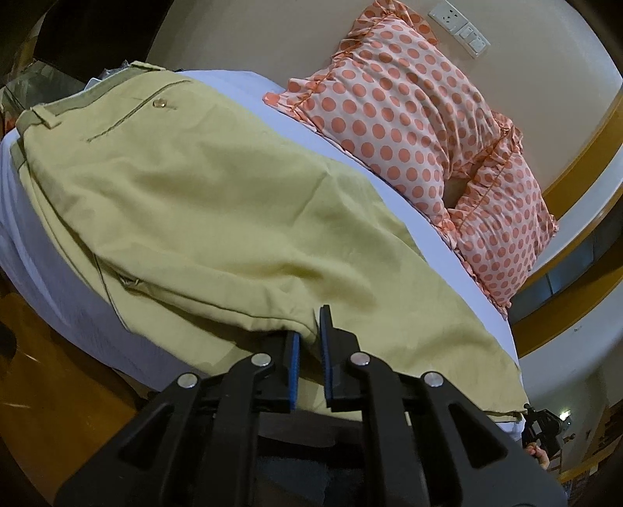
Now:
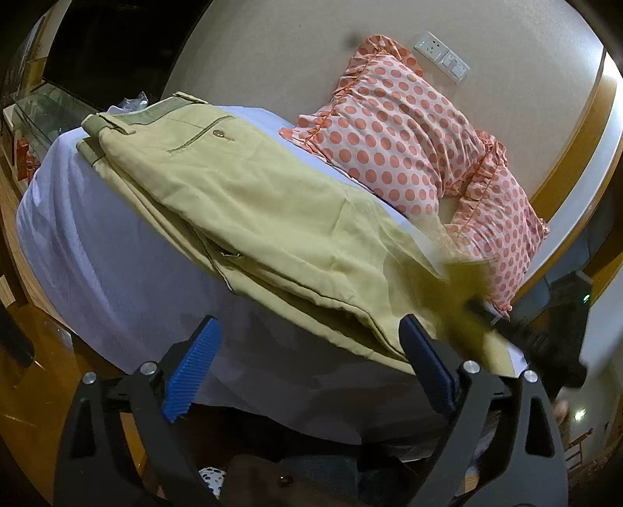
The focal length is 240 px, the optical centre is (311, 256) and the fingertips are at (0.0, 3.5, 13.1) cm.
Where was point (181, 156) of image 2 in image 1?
[100, 145]
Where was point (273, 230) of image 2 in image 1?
[199, 232]
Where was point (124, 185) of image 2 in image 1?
[34, 198]
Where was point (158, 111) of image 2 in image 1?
[103, 88]
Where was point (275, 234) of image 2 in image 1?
[199, 240]
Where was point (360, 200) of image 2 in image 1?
[346, 177]
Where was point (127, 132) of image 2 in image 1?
[51, 125]
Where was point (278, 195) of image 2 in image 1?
[217, 179]
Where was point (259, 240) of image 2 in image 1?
[168, 256]
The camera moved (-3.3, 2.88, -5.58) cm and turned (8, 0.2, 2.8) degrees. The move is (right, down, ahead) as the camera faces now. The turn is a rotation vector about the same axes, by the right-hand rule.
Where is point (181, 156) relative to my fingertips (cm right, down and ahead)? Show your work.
In image 1: (100, 145)
Lens distortion: too large to triangulate
Depth ~ 15.4 cm
Right of the camera ~ -10.0 cm
Down from the camera ~ -7.6 cm
From the fingertips = (right, down, depth) - fingertips = (-10.0, -7.6, 15.4) - (0.0, 3.5, 13.1) = (-10.0, -11.1, 2.3) cm
Between the fingers? no
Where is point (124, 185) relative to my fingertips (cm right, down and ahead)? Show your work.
In image 1: (34, 198)
Lens distortion: too large to triangulate
Depth ~ 11.8 cm
Right of the camera ~ -12.4 cm
Down from the camera ~ -4.7 cm
From the fingertips = (right, down, depth) - fingertips = (-12.4, -4.7, 11.8) - (0.0, 3.5, 13.1) = (-12.4, -8.2, -1.3) cm
Between the fingers? no
